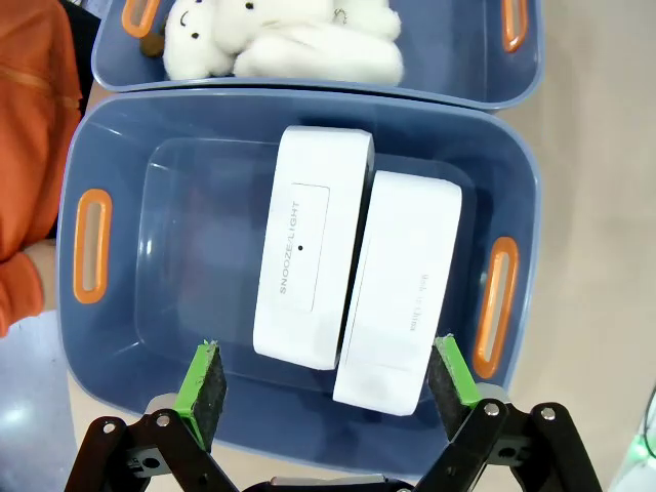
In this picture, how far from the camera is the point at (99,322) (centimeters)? 24.2 cm
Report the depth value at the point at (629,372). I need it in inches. 9.8 in
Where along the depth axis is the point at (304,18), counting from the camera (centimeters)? 20.9 cm
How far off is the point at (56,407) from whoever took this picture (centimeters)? 136.1 cm
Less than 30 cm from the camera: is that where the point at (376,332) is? Yes
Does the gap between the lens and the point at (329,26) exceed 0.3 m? No
